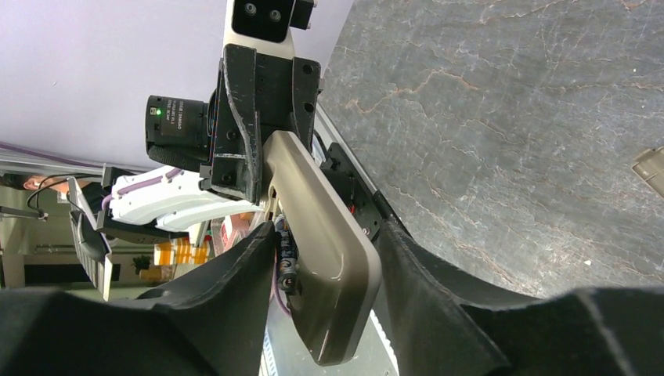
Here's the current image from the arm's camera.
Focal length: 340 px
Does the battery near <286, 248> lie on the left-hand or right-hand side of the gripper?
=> left
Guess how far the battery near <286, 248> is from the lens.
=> 13.5 cm
